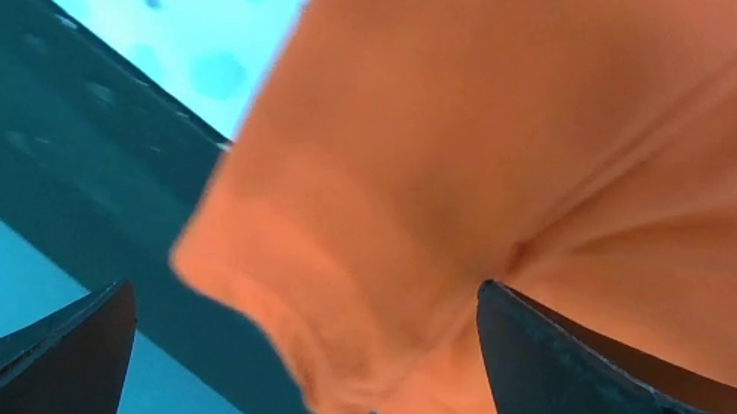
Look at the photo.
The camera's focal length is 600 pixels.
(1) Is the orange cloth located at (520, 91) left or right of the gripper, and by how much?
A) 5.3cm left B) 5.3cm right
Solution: B
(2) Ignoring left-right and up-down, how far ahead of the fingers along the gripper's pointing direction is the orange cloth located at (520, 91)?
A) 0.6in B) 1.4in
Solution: B
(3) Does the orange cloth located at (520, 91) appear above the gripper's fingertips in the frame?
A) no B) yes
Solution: B
